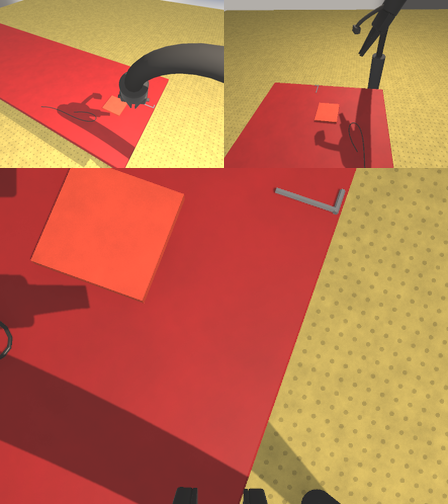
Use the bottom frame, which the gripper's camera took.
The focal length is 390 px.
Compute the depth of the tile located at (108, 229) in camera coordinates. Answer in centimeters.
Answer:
34.4 centimeters
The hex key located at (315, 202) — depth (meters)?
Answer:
0.357 meters
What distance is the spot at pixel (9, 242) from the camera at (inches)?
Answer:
13.7 inches
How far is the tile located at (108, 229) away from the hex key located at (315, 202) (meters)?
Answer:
0.184 meters
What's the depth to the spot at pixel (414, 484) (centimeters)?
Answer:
106.3 centimeters
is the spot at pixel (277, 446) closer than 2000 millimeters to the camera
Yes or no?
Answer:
yes
